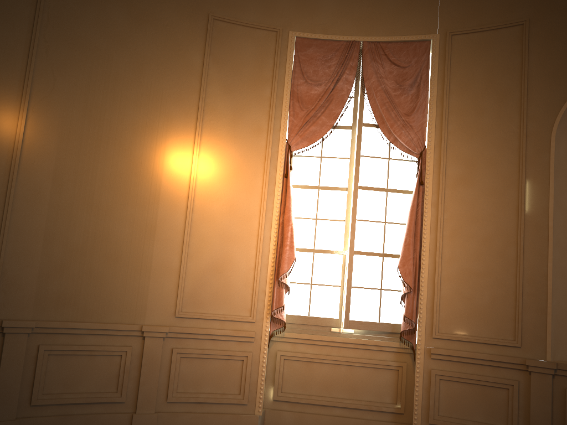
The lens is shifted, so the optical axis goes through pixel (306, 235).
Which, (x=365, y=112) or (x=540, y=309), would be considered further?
(x=365, y=112)

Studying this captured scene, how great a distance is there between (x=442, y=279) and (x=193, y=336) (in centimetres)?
222

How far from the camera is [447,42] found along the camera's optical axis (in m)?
4.54

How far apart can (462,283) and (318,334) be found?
138cm

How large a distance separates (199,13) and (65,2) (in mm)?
1135

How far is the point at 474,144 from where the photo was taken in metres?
4.34

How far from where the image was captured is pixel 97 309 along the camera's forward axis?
399 cm

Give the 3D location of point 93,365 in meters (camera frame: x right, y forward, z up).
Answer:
(-1.71, 3.95, -1.05)

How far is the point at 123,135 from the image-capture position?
4191mm

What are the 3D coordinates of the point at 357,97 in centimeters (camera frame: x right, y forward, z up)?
(51, 487, 136)

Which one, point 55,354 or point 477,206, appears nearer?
point 55,354

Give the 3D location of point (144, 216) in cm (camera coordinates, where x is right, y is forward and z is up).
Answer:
(-139, 421, 16)

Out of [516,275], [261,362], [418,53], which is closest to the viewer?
[516,275]

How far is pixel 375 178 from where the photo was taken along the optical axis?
4.69 m

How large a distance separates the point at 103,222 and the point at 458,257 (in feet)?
9.90

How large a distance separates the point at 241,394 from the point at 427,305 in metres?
1.80

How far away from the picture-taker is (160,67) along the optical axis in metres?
4.38

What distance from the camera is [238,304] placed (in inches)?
173

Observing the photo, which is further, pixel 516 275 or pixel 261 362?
pixel 261 362

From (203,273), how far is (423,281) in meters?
1.95

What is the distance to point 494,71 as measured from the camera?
4.36m

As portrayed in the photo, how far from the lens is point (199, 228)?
4.38 metres

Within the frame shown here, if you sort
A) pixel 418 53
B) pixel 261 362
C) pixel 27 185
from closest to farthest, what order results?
pixel 27 185
pixel 261 362
pixel 418 53
